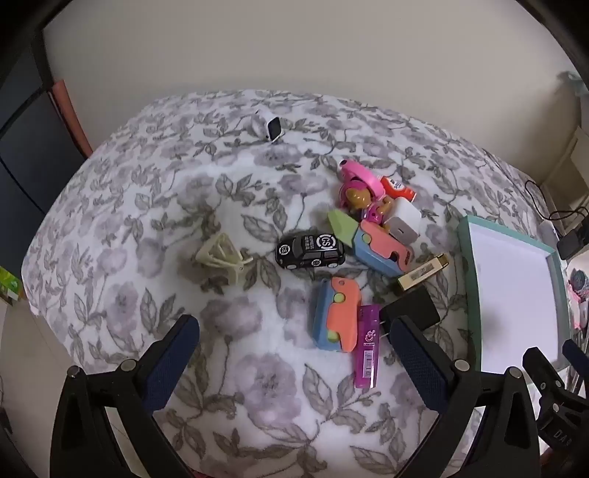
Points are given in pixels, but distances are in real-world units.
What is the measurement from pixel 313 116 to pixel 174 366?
0.463 metres

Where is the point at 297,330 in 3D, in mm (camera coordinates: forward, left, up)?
(211, -4, -75)

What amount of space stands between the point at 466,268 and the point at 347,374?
0.197 metres

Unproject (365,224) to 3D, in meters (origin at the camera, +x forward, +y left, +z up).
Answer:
(0.228, -0.075, 0.030)

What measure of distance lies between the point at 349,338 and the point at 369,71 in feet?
1.798

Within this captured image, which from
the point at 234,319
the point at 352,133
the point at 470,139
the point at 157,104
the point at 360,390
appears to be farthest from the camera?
the point at 157,104

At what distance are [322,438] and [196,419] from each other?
0.123 meters

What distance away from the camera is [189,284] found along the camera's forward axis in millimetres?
234

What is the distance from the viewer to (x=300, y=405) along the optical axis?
0.575ft

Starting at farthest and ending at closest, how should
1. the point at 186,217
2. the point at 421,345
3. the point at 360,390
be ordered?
the point at 186,217 → the point at 360,390 → the point at 421,345

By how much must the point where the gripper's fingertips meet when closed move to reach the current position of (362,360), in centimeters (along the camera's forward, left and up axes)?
(5.2, -6.3, -6.2)

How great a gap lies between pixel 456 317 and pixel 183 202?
0.389 meters

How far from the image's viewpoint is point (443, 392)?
55 millimetres

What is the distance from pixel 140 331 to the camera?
20.6 cm

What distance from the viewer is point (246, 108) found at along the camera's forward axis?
0.426 m

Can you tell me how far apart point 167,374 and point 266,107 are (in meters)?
0.511

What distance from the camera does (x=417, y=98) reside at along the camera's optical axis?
0.385 meters

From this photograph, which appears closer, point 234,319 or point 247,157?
point 234,319

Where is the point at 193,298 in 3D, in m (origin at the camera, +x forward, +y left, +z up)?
(0.226, 0.109, -0.050)

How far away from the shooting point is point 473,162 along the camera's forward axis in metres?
0.346

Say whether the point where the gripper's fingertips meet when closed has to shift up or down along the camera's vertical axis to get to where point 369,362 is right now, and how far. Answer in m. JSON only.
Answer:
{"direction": "down", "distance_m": 0.064}

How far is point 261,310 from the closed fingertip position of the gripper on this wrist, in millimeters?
99

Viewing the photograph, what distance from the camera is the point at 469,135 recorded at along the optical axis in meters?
0.390

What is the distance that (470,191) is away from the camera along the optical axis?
0.988ft

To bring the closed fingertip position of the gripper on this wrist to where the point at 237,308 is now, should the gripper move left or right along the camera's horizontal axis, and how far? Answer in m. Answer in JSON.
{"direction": "left", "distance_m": 0.057}

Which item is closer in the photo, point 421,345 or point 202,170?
point 421,345

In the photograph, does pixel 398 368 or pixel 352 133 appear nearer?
pixel 398 368
